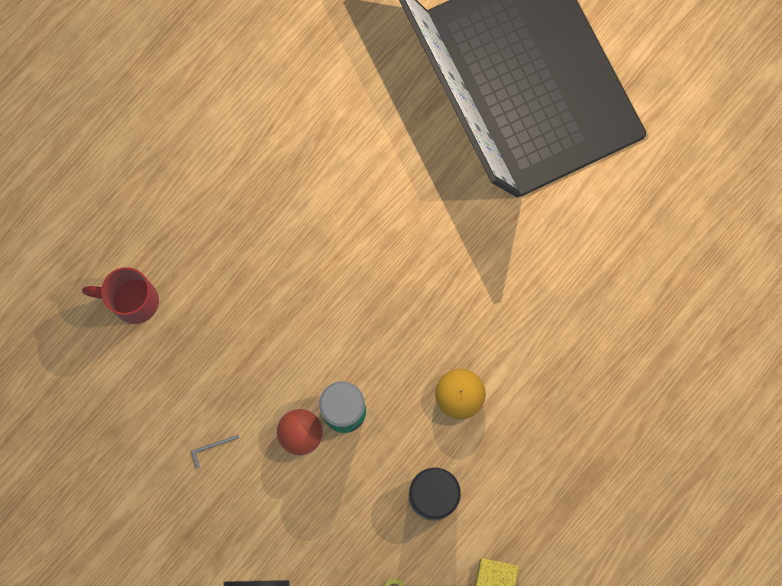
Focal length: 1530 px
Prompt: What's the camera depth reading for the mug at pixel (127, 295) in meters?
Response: 2.35

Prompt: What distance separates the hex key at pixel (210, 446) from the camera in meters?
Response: 2.31

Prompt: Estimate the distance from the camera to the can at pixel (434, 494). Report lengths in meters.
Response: 2.20

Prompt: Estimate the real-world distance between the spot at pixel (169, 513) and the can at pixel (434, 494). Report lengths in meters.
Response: 0.41

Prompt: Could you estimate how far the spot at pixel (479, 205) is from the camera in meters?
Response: 2.38

